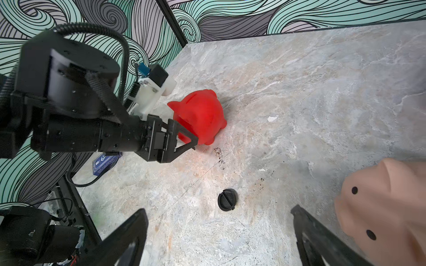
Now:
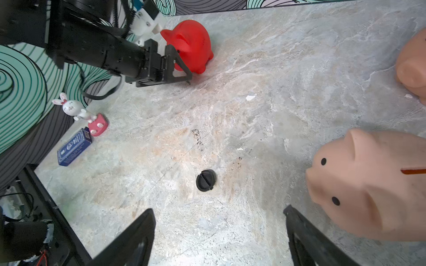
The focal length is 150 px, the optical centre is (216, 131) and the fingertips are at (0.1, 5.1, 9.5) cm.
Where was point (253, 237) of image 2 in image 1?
[277, 265]
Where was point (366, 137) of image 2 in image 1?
[403, 168]
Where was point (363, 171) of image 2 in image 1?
[401, 205]
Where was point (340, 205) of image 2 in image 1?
[376, 240]
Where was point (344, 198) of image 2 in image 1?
[381, 233]
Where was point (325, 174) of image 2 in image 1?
[357, 204]
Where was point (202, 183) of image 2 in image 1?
[223, 202]
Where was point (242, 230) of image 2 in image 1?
[265, 256]
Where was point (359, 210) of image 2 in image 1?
[400, 248]
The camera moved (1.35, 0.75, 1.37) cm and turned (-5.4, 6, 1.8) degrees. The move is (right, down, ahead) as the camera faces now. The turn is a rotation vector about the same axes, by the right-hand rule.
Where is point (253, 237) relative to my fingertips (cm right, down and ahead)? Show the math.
Match in image 1: (277, 265)
Lens distortion: small
With the camera's turn undone = (277, 265) rotated by (5.4, -6, -1.8) degrees = (259, 236)
Shift in x = 259 − 253 = 6 px, too small to triangulate
Estimated depth ≈ 22.0 cm
Right of the camera ≈ 5.4 cm
Down from the camera ≈ 14.5 cm
From the fingertips = (right, down, depth) − fingertips = (5.4, 14.5, 22.0) − (0.1, 5.1, 9.5) = (5.3, 9.4, 12.5) cm
Would the fingertips close on that exact spot? no
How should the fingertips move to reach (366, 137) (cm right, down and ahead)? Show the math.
Match in image 1: (403, 168)
Lens distortion: small
With the camera's turn undone = (403, 168) rotated by (5.4, -6, -1.8) degrees = (366, 145)
Shift in y = 145 − 137 = 8 px, too small to triangulate
Estimated depth ≈ 14.2 cm
Right of the camera = (x − centre x) × depth ÷ focal length = (366 − 216) × 14.2 ÷ 150 = 14.2 cm
Down from the camera = (y − centre y) × depth ÷ focal length = (137 − 131) × 14.2 ÷ 150 = 0.6 cm
From the fingertips = (right, down, depth) − fingertips = (14.2, 0.6, 14.2) − (0.1, 5.1, 9.5) = (14.1, -4.5, 4.7) cm
Would the fingertips close on that exact spot? no
